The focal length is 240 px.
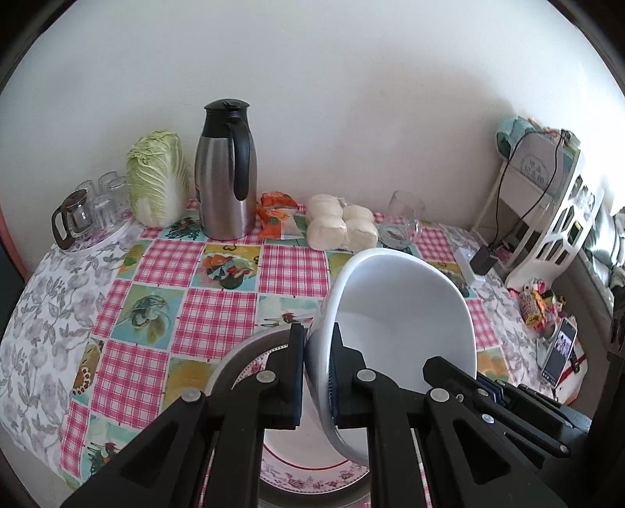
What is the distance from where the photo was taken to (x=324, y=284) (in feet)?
1.404

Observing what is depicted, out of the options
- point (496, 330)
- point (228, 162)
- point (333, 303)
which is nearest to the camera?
point (333, 303)

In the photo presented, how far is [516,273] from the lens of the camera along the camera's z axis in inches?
19.09

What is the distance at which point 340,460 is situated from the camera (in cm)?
15.4

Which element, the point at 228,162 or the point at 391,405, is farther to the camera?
the point at 228,162

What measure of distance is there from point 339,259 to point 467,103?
0.577 meters

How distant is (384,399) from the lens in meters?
0.065

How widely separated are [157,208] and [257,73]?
1.200 feet

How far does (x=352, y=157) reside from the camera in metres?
0.562

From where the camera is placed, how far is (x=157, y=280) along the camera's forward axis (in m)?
0.369

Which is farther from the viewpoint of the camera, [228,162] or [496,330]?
[496,330]

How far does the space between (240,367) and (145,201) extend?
38.0cm

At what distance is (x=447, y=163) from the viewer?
571mm

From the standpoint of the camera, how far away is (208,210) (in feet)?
1.404

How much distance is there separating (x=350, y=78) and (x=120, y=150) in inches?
24.71

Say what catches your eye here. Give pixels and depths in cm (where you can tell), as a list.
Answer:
- cabbage (158, 178): 36.6 cm
- big white bowl (398, 324): 15.8 cm
- white rack (554, 219)
- orange packet (277, 215): 48.4 cm
- steel jug (226, 176): 38.3 cm
- worktop (218, 313): 35.3 cm

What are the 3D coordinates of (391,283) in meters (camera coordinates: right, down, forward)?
(0.049, 0.009, 0.140)

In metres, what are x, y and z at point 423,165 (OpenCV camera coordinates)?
(0.314, -0.290, 0.577)
